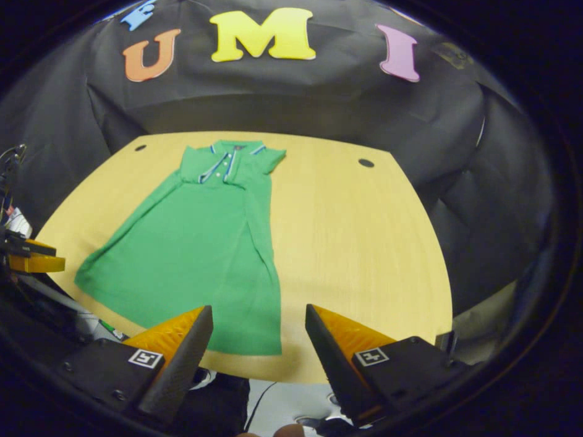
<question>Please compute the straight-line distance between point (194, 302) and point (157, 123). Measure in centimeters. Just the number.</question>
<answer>83.8</answer>
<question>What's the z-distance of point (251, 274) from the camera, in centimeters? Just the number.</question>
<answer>28.1</answer>
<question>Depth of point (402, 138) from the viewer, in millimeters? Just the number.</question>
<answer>620</answer>
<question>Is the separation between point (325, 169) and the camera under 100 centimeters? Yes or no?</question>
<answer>yes</answer>
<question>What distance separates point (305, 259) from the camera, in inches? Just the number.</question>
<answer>12.3</answer>
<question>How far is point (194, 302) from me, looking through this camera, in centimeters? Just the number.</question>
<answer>23.2</answer>
